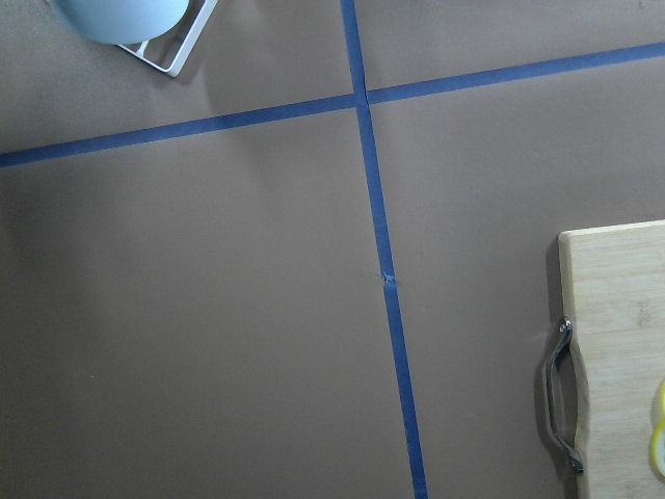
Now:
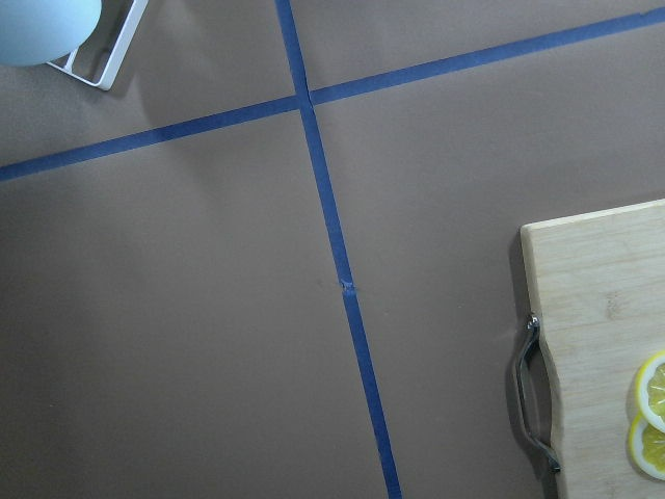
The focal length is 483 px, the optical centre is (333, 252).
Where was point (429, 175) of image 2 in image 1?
[475, 178]
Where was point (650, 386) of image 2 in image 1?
out of view
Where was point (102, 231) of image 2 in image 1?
[158, 210]
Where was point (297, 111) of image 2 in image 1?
[354, 109]
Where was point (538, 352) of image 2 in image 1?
[568, 356]
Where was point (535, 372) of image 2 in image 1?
[564, 375]
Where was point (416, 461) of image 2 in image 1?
[442, 453]
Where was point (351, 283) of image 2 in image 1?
[393, 276]
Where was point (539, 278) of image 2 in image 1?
[575, 282]
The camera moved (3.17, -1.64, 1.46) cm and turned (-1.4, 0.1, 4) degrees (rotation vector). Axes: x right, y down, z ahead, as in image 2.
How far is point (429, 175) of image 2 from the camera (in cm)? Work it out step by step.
Match in image 1: (475, 178)
Lens distortion: small
Corrected for the turn = (475, 178) rotated by (1.4, -0.1, -4) degrees = (469, 156)
Parallax in x = 469 - 429 = 40 px
Pixels from centre = 469 - 333 = 136 px
Depth = (focal length × move right - pixels from centre × move ahead) / parallax = (483 × 3.17 - 136 × 1.46) / 40 = (1531.11 - 198.56) / 40 = 1332.55 / 40 = 33.3 cm
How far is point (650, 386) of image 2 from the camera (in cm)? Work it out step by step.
Match in image 1: out of view, so can't triangulate
Depth ≈ 32.8 cm
